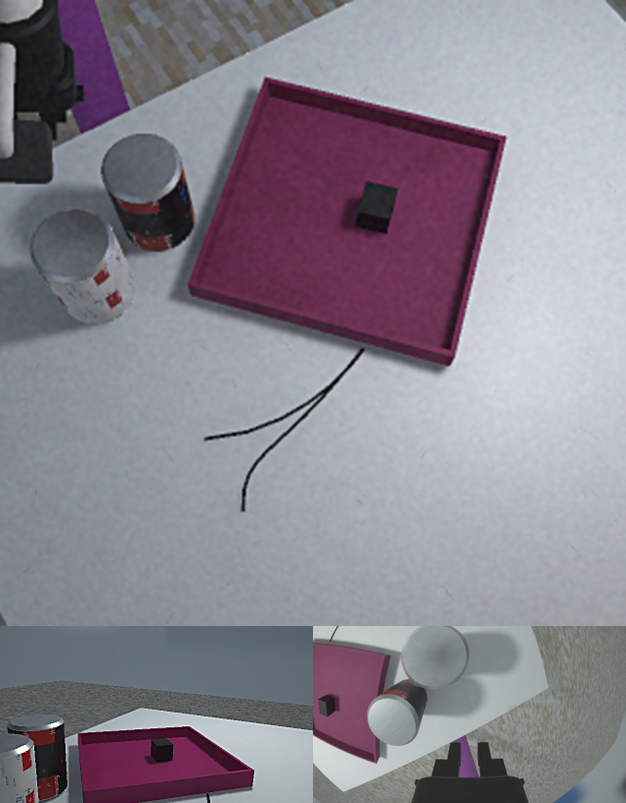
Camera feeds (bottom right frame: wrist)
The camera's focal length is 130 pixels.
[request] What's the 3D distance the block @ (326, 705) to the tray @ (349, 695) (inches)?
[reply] 2.5 inches
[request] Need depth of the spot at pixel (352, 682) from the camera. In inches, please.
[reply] 7.6 inches
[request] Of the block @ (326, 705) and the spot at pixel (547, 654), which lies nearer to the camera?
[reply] The block @ (326, 705)
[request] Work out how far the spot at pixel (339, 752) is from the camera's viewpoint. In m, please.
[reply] 0.249 metres
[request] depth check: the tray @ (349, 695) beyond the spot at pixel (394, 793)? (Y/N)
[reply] N
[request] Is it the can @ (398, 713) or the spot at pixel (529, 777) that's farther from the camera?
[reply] The spot at pixel (529, 777)
